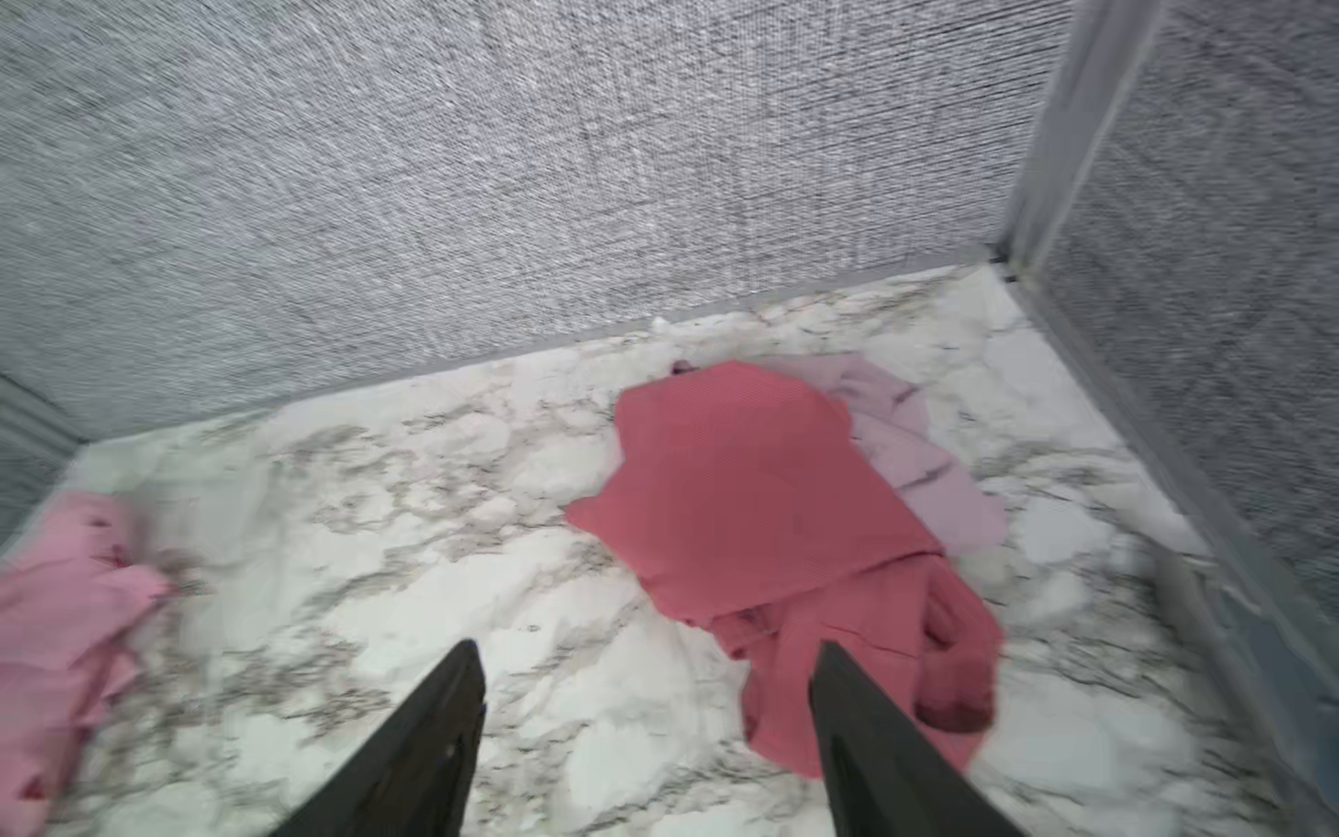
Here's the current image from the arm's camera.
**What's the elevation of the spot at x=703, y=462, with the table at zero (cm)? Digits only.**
11

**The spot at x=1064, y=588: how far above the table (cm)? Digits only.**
0

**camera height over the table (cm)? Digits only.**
35

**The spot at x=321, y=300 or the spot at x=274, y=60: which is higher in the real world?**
spot at x=274, y=60

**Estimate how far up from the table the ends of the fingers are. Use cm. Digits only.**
25

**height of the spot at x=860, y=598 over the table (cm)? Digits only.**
7

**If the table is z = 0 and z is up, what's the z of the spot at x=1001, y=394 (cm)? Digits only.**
0

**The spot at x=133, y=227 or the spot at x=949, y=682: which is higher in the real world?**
spot at x=133, y=227

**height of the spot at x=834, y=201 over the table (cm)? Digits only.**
6

